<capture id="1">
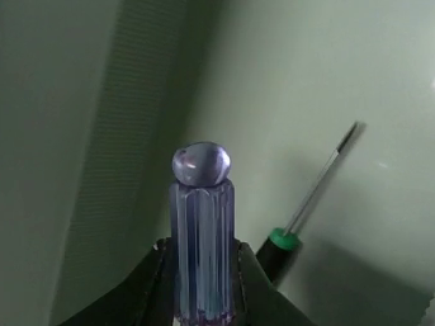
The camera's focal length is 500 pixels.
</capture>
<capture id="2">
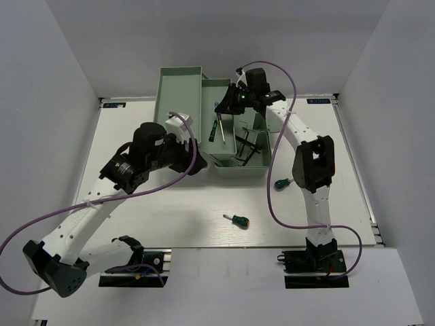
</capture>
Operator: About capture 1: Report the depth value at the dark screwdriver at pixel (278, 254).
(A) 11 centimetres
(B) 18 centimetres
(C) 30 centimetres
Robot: (B) 18 centimetres
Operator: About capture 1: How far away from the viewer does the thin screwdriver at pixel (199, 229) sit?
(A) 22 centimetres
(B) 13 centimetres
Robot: (B) 13 centimetres
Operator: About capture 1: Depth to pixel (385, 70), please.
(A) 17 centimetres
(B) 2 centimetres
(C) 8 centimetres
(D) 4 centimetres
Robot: (A) 17 centimetres
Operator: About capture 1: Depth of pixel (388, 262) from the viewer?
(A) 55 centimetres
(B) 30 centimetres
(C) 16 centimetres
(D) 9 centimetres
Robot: (C) 16 centimetres
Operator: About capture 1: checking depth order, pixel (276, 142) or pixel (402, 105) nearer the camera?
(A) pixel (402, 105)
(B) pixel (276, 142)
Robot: (A) pixel (402, 105)
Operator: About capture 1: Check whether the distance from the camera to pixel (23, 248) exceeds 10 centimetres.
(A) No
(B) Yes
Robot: (B) Yes
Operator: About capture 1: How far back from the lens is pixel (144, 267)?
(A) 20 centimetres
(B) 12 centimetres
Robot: (B) 12 centimetres
